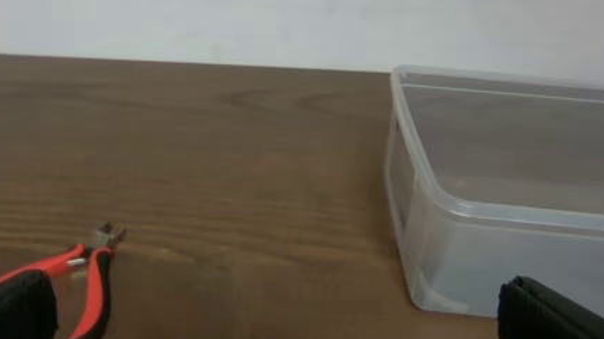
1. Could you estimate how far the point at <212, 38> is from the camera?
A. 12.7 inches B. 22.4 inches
B
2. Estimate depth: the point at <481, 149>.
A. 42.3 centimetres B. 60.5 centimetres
A
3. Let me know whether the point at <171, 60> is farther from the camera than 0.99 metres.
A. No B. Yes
A
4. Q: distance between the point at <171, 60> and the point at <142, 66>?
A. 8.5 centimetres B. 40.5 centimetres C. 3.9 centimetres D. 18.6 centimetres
C
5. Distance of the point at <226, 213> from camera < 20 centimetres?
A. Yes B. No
B
